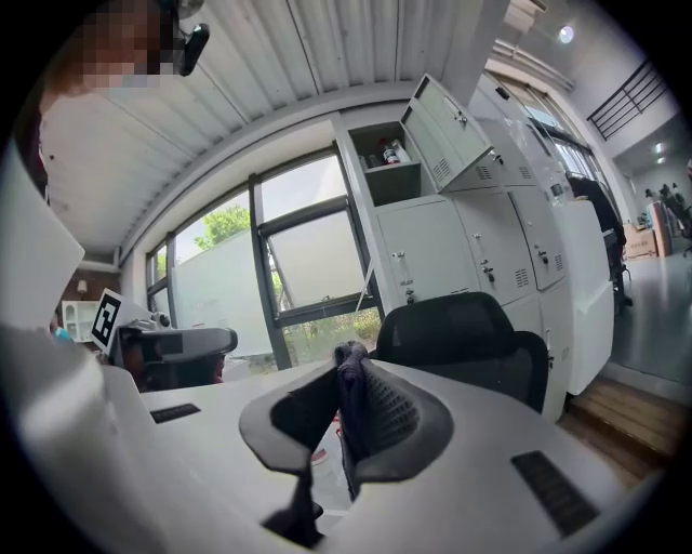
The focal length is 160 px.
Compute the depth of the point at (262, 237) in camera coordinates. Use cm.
approx. 142.3 centimeters
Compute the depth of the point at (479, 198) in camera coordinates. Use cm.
approx. 50.6 centimeters
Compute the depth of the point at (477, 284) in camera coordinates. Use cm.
approx. 48.8 centimeters
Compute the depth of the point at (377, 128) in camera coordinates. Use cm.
approx. 60.5 centimeters
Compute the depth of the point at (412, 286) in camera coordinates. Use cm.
approx. 51.7 centimeters
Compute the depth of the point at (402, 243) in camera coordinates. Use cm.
approx. 53.2 centimeters
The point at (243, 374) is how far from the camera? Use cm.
approx. 96.7 centimeters
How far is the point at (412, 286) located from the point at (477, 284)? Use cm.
approx. 23.9 centimeters
